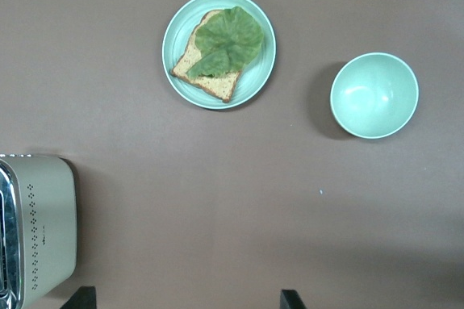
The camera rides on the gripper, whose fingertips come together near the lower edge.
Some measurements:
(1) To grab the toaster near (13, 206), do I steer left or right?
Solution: Left.
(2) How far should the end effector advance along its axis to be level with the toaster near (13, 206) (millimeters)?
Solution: 289 millimeters.
